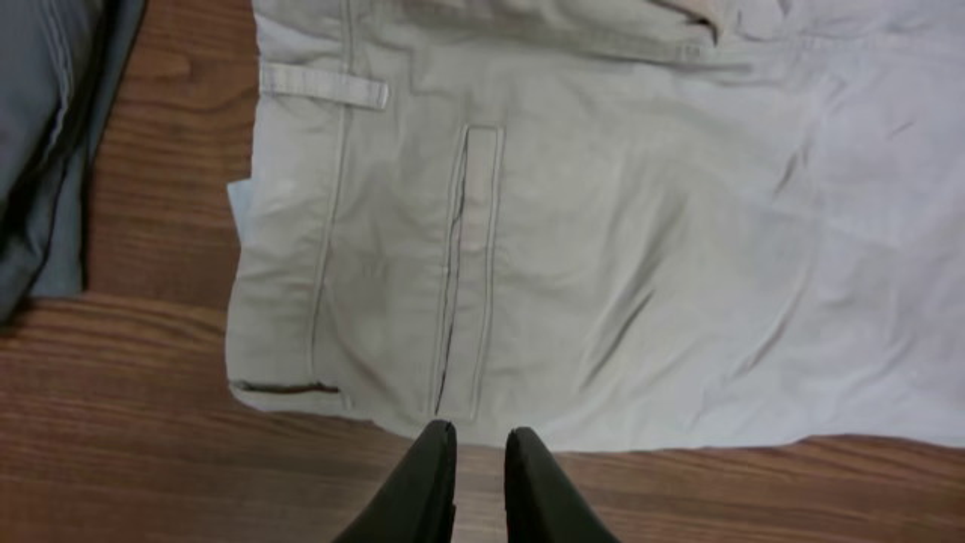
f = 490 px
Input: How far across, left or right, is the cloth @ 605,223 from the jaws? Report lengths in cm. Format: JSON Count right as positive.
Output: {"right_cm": 6}
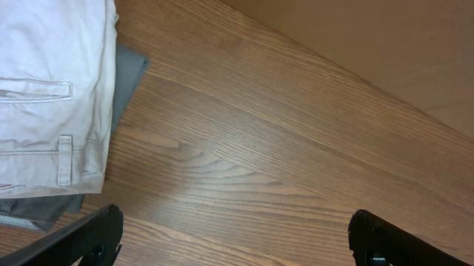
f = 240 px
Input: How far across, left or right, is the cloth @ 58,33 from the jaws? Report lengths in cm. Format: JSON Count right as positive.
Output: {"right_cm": -20}
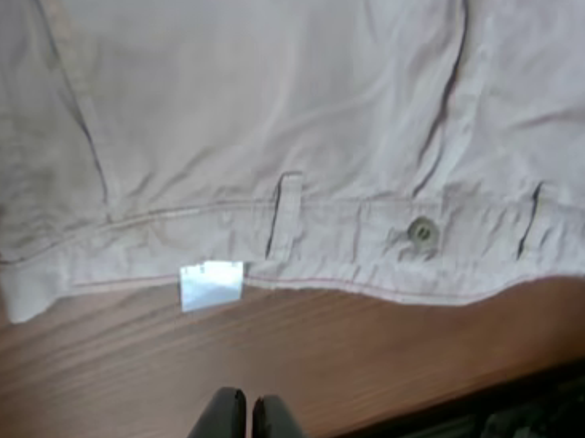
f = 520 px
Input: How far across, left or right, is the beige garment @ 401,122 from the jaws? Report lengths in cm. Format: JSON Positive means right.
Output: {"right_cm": 8}
